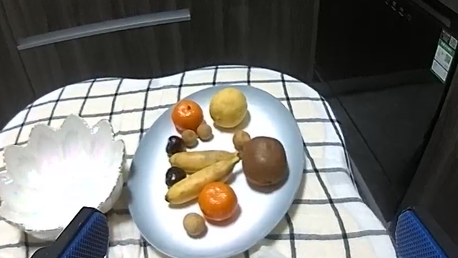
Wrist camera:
With y growing downward, would a filter keeping objects whose y is smaller than the y of the lemon keep the small tan round fruit located at column 194, row 224? -> No
Is the strip of image to the left of the white scalloped dish located at column 69, row 168 narrower than the strip to its right? -> Yes
